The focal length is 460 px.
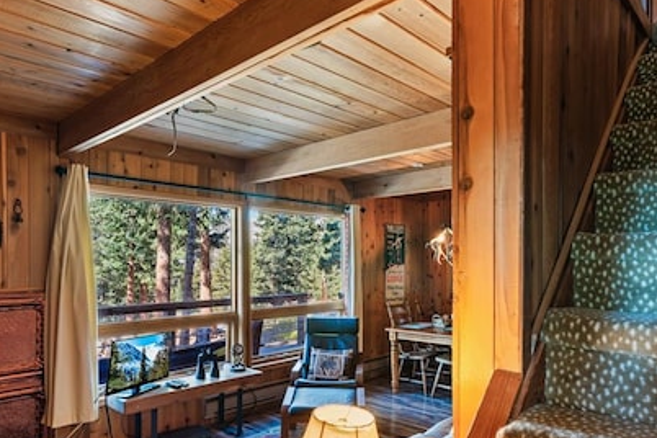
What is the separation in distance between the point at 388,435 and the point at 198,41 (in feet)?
11.2

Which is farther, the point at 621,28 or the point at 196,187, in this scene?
the point at 196,187

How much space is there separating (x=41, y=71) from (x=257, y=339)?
9.81 ft

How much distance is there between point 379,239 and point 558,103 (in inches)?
185

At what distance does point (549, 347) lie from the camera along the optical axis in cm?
105

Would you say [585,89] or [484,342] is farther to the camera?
[585,89]

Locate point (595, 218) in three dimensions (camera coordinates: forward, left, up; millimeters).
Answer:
(1409, -824, -1)

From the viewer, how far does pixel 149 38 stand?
197 cm

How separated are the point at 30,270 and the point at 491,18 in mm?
3220

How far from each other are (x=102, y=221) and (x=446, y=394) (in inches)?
150

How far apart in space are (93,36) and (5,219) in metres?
1.73

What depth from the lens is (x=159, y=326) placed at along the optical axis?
3.75 metres

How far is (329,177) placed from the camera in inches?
205

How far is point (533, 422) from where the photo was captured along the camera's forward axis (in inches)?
35.7

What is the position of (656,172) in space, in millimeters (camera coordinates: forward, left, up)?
(1301, -929, 128)

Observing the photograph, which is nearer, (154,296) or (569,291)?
(569,291)

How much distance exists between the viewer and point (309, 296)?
5077 millimetres

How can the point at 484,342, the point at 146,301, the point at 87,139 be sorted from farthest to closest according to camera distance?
1. the point at 146,301
2. the point at 87,139
3. the point at 484,342

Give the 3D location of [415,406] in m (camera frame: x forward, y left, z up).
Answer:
(4.58, -0.90, -1.92)

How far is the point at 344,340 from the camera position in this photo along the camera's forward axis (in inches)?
166

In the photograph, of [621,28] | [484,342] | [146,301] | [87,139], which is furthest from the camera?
[146,301]

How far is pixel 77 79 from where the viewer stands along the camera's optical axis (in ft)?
7.97

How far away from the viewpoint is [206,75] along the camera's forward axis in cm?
185
